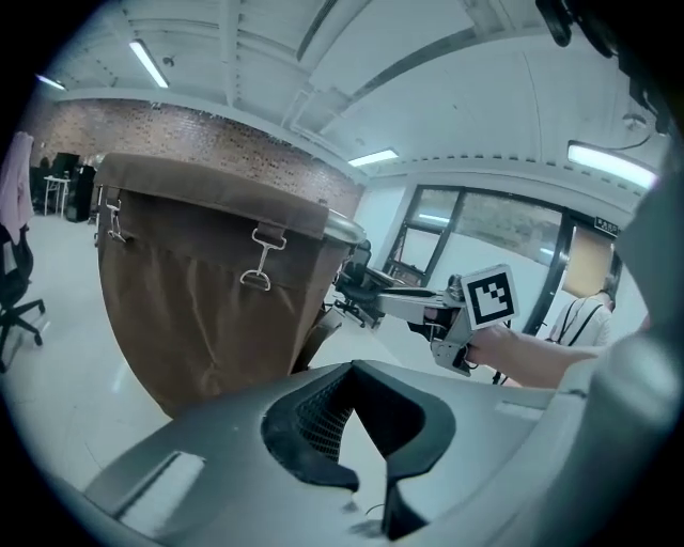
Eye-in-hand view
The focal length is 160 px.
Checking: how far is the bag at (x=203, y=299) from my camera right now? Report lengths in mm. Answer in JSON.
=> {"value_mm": 154}
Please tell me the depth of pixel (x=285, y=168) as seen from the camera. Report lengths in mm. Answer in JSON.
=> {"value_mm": 2930}
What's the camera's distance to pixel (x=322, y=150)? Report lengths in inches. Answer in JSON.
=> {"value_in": 118.1}
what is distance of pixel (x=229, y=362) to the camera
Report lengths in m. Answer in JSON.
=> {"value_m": 0.199}
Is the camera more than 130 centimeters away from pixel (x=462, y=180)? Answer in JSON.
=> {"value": true}
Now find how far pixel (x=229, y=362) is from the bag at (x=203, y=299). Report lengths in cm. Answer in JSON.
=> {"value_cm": 11.6}
